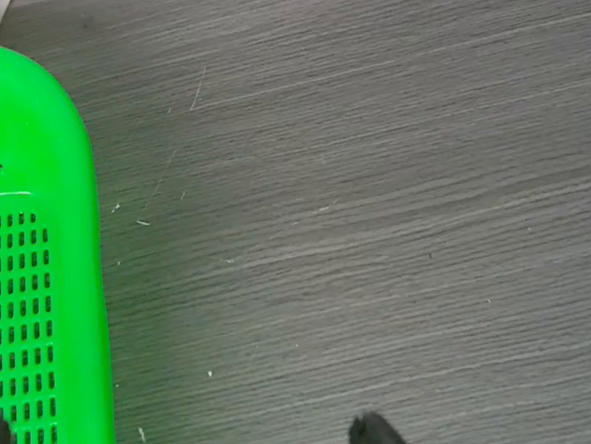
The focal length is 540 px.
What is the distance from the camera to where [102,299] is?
0.196 meters

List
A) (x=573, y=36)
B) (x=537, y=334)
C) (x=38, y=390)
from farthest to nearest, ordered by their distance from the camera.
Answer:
1. (x=573, y=36)
2. (x=537, y=334)
3. (x=38, y=390)

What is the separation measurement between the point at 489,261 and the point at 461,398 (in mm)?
65

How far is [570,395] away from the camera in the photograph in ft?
0.982

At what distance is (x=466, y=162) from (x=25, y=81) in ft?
0.775

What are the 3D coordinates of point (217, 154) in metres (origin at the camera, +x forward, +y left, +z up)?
(0.306, 0.047, 0.037)

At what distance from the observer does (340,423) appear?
0.285 metres

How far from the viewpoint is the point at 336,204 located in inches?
12.11

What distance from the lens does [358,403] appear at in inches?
11.34

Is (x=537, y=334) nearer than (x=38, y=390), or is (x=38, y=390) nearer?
(x=38, y=390)

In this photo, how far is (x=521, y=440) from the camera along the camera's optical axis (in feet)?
0.960

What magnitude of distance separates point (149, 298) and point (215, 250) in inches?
1.68

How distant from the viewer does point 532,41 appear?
0.340 metres

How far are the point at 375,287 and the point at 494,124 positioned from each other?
0.113 metres

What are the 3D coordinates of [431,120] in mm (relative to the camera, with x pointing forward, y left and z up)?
(323, -73, 56)

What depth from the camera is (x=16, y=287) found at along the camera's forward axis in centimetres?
27.4

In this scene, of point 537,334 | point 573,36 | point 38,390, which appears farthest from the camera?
point 573,36

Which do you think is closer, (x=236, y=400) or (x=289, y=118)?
(x=236, y=400)

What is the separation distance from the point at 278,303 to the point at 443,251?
0.090 meters

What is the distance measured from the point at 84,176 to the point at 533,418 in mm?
233

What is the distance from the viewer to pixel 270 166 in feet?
1.010

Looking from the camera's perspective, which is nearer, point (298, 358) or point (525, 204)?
point (298, 358)

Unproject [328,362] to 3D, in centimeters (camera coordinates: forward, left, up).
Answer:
(29.0, -1.2, -6.3)
